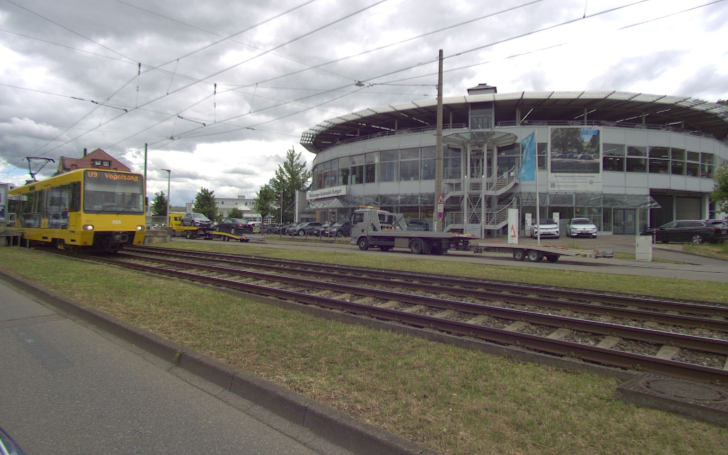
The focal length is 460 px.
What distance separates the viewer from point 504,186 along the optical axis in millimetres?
41228

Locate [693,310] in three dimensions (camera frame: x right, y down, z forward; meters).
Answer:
(5.87, 1.43, 8.31)

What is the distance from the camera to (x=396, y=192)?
45.8 meters

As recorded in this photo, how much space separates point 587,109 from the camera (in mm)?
42633

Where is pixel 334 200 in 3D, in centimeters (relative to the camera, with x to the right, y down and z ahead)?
(-334, -308, 5292)

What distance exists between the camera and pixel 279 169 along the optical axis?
253 feet

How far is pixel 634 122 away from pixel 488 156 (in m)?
18.6

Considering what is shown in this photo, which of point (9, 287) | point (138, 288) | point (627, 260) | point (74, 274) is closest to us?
point (138, 288)

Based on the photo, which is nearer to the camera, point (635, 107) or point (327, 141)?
point (635, 107)

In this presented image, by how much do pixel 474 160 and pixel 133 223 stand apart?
3096cm

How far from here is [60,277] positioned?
1216cm

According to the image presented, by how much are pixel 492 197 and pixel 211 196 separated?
3562 centimetres

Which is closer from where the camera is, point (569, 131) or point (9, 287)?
point (9, 287)

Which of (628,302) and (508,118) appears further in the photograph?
(508,118)

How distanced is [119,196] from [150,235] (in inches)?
460

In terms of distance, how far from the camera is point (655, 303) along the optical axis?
8700 mm

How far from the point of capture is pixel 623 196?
40.5 metres

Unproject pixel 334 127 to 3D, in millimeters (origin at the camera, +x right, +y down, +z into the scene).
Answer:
(-3342, -11018, 51902)

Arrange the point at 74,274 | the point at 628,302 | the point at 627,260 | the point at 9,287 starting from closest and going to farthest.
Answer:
the point at 628,302, the point at 9,287, the point at 74,274, the point at 627,260

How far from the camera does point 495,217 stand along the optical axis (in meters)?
36.9

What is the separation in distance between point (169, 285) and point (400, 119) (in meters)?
41.0

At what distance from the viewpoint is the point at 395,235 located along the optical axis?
26.6m

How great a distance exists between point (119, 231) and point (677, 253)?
2884 cm
